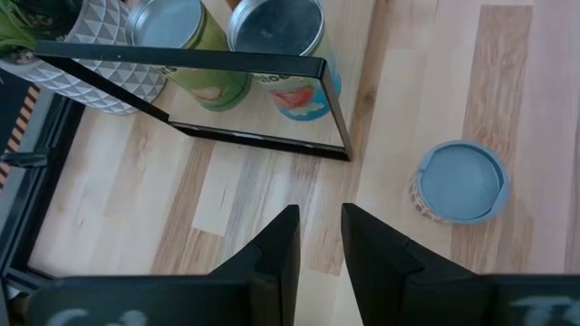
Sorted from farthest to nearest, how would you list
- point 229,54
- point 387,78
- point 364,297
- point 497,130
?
point 387,78 > point 497,130 > point 229,54 > point 364,297

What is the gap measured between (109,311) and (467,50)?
0.363 m

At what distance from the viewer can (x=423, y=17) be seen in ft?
1.057

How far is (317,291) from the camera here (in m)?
0.291

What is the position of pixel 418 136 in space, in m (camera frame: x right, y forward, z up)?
(0.127, 0.297, 0.030)

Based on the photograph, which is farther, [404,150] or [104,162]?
[104,162]

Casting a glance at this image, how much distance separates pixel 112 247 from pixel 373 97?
36.1 cm

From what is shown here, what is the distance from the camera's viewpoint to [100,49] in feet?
0.587

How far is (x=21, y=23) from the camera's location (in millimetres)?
262

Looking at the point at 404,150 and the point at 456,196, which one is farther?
the point at 404,150

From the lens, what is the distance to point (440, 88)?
301 mm

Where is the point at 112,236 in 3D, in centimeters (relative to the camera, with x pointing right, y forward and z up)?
(-22.7, 36.6, -8.9)

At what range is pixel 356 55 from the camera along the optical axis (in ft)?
0.939

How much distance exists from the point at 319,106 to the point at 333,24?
10.2 centimetres

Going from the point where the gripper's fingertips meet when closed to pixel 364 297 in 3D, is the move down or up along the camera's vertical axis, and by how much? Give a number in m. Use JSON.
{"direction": "down", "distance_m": 0.018}

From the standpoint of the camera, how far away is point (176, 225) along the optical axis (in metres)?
0.346

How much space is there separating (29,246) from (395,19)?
549mm

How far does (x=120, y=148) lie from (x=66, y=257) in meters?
0.158

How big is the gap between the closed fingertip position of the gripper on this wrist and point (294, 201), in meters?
0.207

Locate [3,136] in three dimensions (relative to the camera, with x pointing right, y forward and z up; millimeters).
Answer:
(-417, 419, 43)

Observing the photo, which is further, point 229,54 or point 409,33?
point 409,33

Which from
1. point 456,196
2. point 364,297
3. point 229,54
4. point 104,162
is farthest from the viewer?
point 104,162

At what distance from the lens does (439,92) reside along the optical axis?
0.300 metres

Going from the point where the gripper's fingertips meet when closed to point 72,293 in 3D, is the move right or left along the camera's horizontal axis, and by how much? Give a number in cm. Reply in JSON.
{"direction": "left", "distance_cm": 3.7}

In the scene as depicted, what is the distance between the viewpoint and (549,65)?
11.00 inches

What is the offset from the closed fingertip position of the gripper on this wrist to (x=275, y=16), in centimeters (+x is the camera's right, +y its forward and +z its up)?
(-2.2, 9.5, 12.4)

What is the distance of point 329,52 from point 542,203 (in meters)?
0.231
